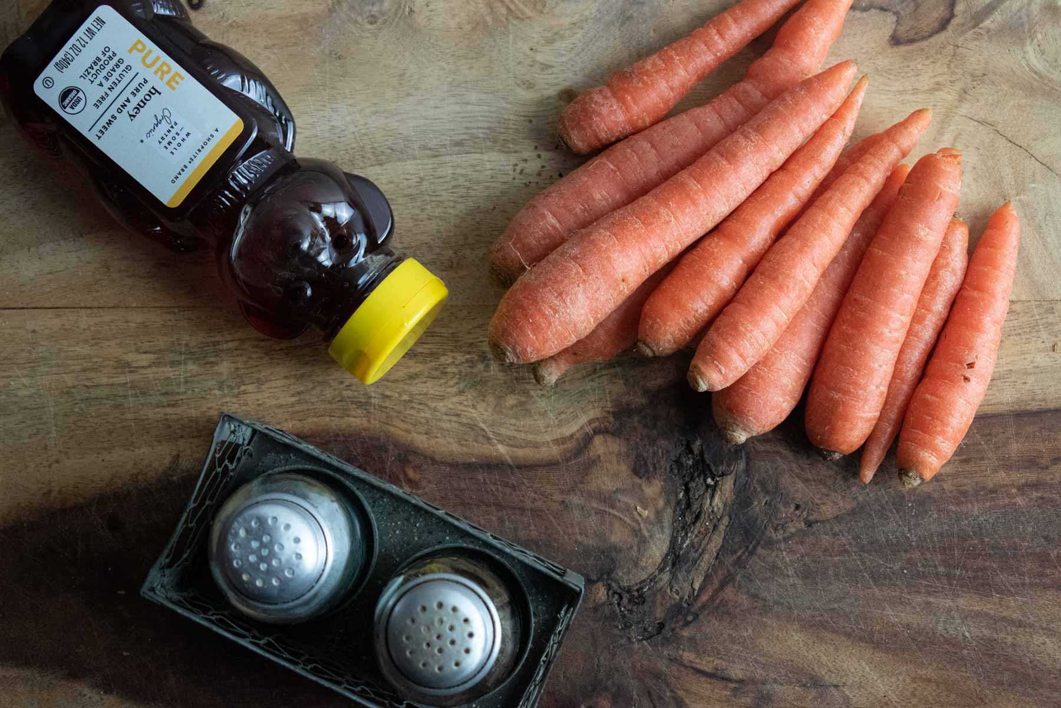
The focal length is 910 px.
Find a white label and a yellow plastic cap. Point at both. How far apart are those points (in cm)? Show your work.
White label: at (137, 105), depth ≈ 27.2 cm
Yellow plastic cap: at (388, 322), depth ≈ 27.3 cm
Difference across the image ≈ 9.8 cm
Depth difference = 27.3 − 27.2 = 0.1 cm
Distance = √(difference across the image² + depth difference²) = √(9.8² + 0.1²) = 9.8 cm
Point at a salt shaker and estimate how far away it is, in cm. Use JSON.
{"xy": [286, 548], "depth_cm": 24.2}
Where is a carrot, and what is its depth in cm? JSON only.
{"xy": [656, 227], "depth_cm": 29.8}
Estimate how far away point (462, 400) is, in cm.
30.8
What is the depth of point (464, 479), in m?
0.31
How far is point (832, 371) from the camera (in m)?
0.30
